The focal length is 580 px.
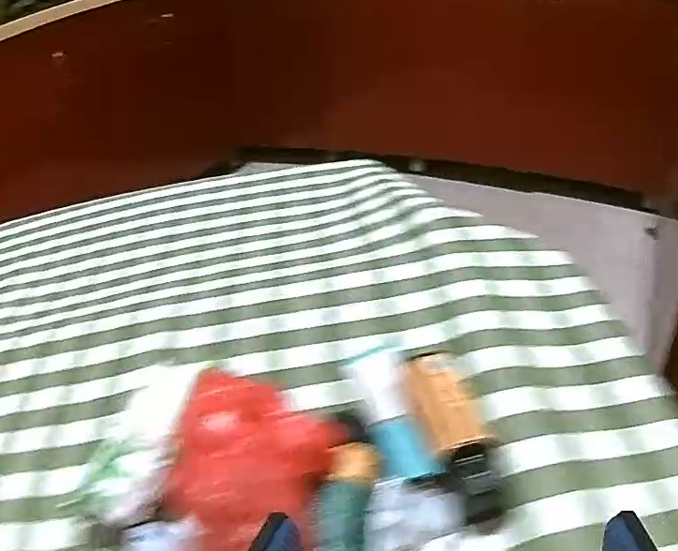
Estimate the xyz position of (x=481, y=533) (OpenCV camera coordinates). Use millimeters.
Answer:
(48, 88, 180)

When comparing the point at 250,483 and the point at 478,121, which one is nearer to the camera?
the point at 250,483

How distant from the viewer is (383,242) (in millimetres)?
368

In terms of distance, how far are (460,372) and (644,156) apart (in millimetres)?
1613

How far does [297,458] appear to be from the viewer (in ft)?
0.568

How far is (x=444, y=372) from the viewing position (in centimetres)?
22.1

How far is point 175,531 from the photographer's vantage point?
15.1 cm

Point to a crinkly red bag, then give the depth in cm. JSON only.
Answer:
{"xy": [243, 462], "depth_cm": 15.9}

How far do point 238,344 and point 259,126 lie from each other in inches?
76.24

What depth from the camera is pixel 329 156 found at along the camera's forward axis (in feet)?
6.842

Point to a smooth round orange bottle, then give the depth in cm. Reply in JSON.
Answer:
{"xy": [449, 408], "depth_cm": 20.5}

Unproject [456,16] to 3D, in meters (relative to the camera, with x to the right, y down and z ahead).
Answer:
(0.312, -0.788, 1.592)

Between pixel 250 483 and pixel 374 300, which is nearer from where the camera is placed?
pixel 250 483

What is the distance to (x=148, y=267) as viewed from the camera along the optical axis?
404 mm

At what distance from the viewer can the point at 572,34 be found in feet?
4.802

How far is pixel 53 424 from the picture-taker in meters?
0.258

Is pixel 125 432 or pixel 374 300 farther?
pixel 374 300

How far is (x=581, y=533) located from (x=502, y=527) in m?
0.028

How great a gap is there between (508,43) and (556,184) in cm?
51.1
